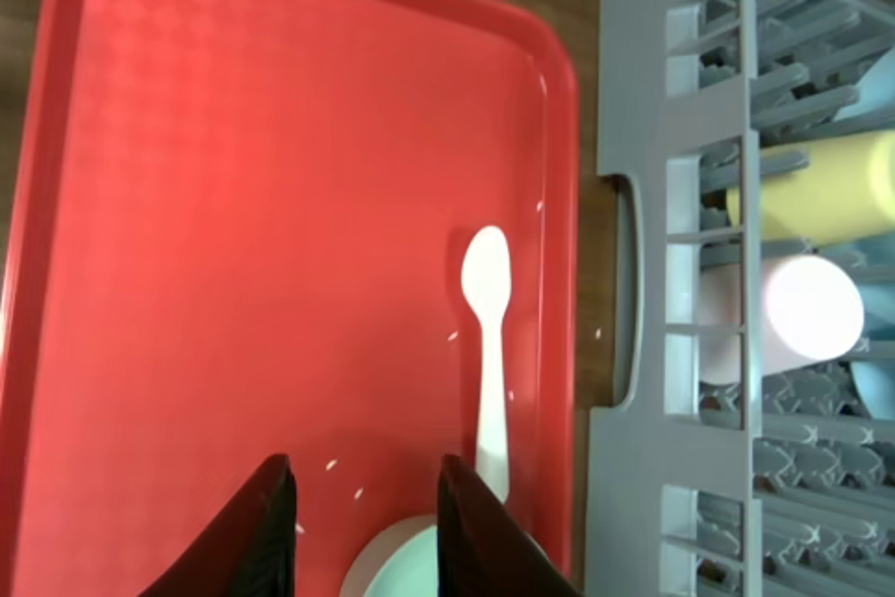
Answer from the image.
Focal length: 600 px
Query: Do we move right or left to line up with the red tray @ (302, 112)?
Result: Left.
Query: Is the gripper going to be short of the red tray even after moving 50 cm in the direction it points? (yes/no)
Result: No.
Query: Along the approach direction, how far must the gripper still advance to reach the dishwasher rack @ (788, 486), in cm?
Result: 23.6 cm.
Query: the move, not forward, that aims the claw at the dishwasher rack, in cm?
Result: 29.1 cm right and 24.4 cm down.
